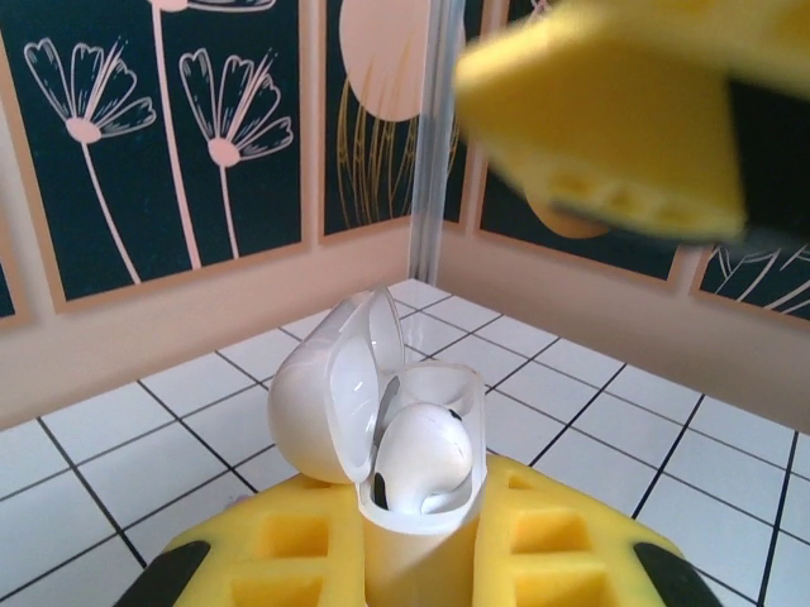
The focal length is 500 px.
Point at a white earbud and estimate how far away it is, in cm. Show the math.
Pixel: (424, 458)
Edge pixels: (374, 473), (470, 443)
Size in the image = sqrt((470 - 374)**2 + (473 - 443)**2) = 101 px
Physical size ~ 1.6 cm
Distance = focal length * physical size / size in the image = 500 * 1.6 / 101 = 7.9 cm
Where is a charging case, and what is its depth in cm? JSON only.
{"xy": [411, 563], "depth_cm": 7.1}
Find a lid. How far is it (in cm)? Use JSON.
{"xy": [327, 398], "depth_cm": 7.0}
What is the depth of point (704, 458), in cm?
52.6
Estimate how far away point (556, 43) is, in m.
0.088
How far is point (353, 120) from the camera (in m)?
0.726
